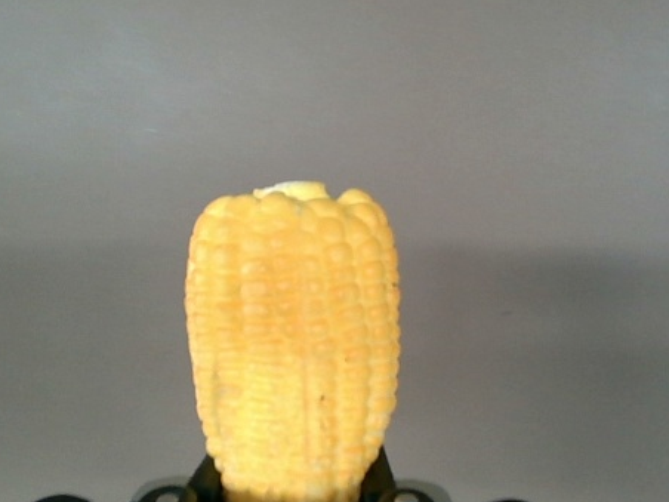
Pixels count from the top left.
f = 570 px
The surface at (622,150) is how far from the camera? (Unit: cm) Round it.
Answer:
38 cm
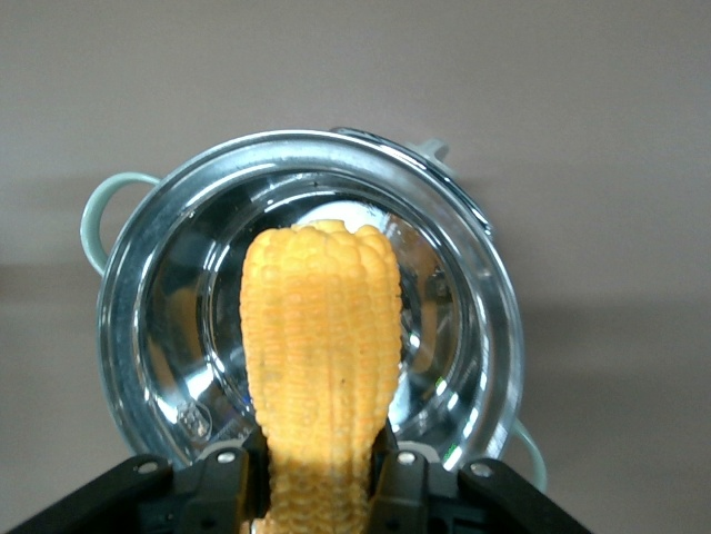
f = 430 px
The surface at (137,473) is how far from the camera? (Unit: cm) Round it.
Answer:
11 cm
